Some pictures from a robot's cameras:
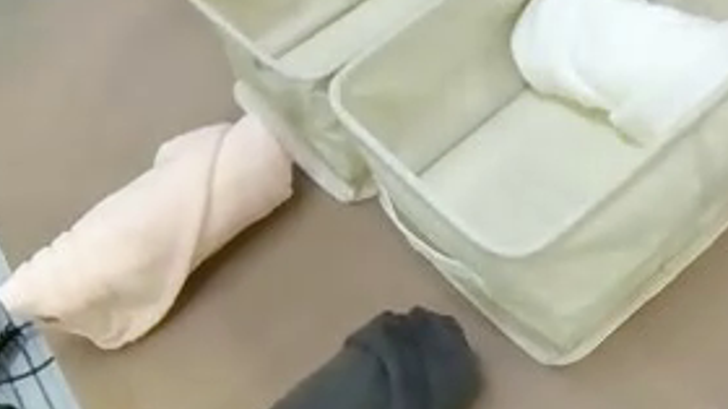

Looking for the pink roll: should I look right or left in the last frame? left
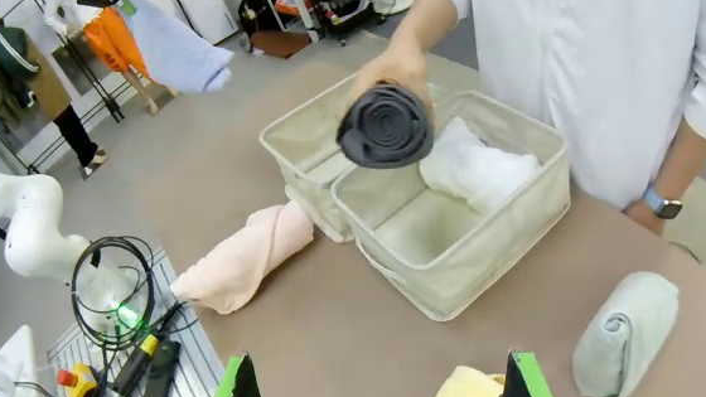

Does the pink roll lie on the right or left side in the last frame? left
